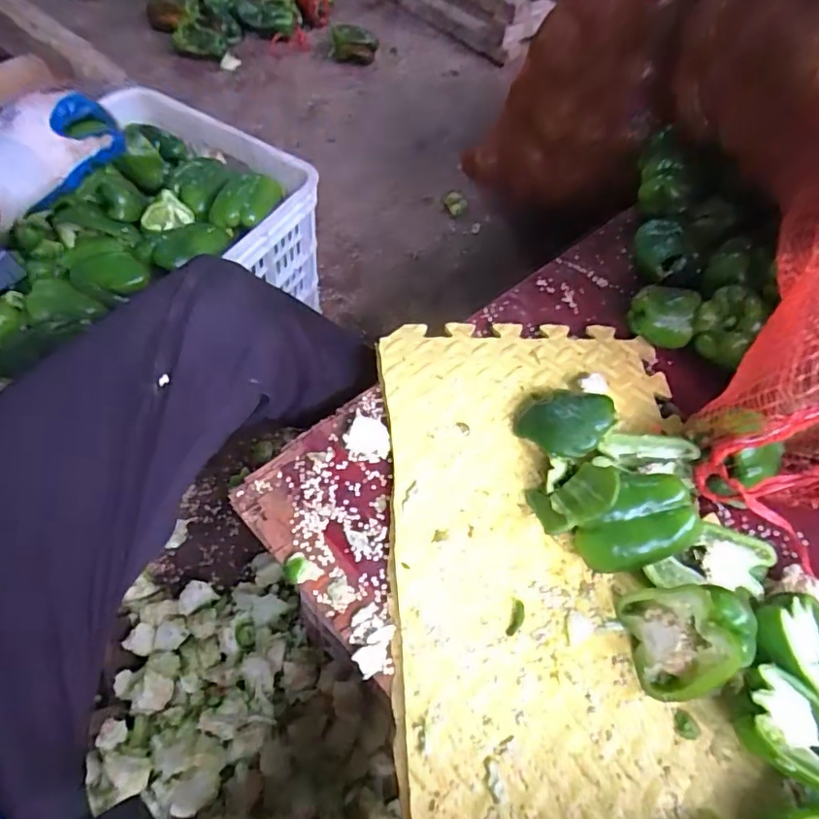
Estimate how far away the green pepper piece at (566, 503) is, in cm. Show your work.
Edge pixels: (534, 514), (619, 472)
Actual size ≈ 8.4 cm
Apparent size = √((619 - 534)² + (514 - 472)²) = 95 px
Focal length ≈ 550 px
Depth = focal length × actual size / apparent size = 550 × 8.4 / 95 = 48.6 cm
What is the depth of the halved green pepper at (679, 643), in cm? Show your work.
Edge pixels: (619, 620), (757, 620)
Actual size ≈ 10.4 cm
Apparent size = 757 - 619 = 138 px
Depth = focal length × actual size / apparent size = 550 × 10.4 / 138 = 41.4 cm
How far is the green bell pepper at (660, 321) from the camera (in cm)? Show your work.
Edge pixels: (626, 315), (697, 315)
Actual size ≈ 8.1 cm
Apparent size = 697 - 626 = 71 px
Depth = focal length × actual size / apparent size = 550 × 8.1 / 71 = 62.7 cm
